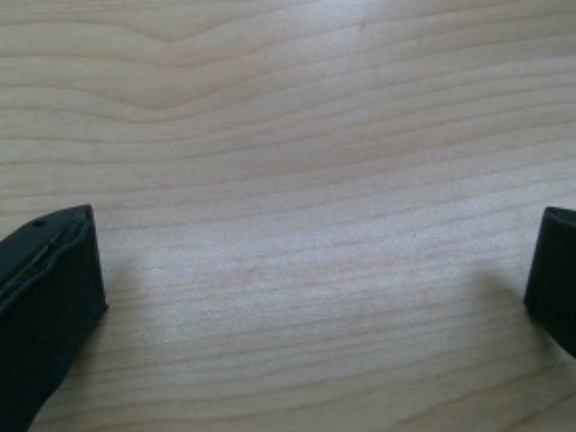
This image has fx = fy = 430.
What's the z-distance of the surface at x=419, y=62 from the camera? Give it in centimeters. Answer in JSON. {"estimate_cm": 12.7}
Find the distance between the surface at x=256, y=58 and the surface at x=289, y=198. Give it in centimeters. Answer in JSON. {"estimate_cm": 4.6}
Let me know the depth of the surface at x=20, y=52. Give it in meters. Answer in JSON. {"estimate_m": 0.125}
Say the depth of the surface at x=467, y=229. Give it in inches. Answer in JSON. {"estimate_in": 4.2}
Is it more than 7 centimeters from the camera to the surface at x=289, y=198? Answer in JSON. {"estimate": true}
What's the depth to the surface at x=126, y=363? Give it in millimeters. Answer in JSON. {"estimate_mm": 90}
